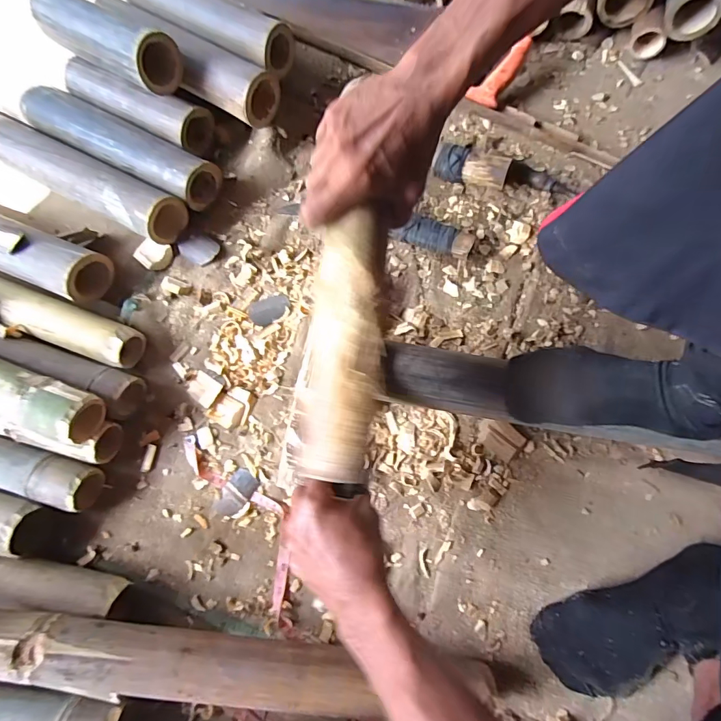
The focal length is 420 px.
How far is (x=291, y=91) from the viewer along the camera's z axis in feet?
2.282

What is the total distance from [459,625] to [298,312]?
1.465ft

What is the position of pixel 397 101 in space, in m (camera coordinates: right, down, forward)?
(0.030, -0.205, 0.329)

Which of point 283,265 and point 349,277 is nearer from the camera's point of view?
point 349,277

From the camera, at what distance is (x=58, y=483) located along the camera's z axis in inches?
19.75

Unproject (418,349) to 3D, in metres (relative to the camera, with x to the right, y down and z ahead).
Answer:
(0.068, -0.014, 0.490)

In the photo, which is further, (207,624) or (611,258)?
(207,624)

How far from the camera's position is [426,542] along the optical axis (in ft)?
1.757

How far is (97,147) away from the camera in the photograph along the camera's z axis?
23.97 inches

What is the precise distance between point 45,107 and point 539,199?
0.739m

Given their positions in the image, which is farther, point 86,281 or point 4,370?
point 86,281

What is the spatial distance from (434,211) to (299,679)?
603 mm

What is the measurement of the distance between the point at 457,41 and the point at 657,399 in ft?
1.201

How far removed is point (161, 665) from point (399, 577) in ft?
0.859

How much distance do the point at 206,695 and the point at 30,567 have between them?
252 mm

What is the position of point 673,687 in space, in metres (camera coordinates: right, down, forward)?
(0.356, 0.370, 0.480)

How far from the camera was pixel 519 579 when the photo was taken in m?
0.521

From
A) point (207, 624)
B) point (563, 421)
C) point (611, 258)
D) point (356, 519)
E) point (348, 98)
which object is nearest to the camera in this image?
point (611, 258)

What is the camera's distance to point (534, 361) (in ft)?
1.555

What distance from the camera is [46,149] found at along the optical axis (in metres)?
0.591

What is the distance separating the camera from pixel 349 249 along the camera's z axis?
14.09 inches

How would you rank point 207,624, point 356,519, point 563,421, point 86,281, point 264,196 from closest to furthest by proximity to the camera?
point 356,519 → point 563,421 → point 207,624 → point 86,281 → point 264,196

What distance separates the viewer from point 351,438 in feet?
1.130
